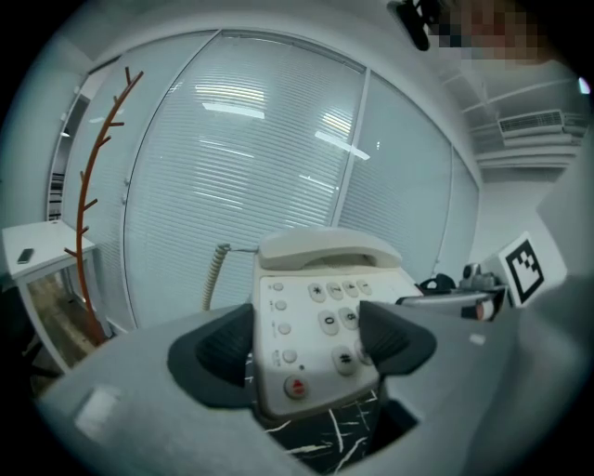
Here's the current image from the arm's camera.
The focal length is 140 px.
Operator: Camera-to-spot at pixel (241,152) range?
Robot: 590 mm
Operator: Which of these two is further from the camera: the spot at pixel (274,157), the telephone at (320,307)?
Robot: the spot at pixel (274,157)
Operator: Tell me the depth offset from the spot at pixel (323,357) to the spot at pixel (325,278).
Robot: 39 mm
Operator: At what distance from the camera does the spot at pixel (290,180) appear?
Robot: 660 mm
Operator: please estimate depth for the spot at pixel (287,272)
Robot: 109 mm
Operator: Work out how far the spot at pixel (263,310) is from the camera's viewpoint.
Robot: 90 mm
